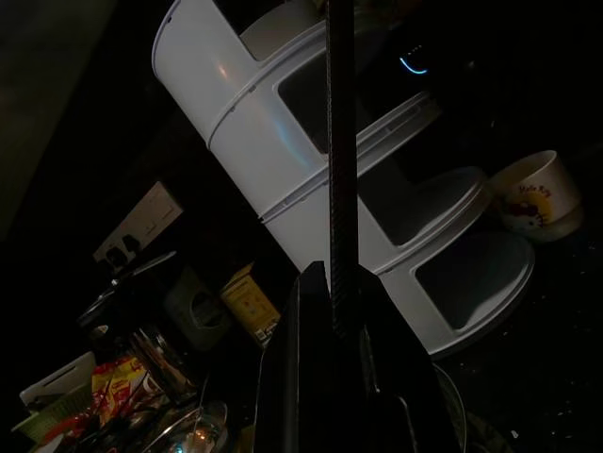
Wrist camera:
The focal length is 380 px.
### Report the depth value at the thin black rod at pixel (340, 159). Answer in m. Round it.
0.08

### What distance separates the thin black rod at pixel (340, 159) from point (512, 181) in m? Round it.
0.43

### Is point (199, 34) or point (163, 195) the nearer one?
point (199, 34)

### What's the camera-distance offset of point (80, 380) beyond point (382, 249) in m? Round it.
0.56

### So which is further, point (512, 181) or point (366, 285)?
point (512, 181)

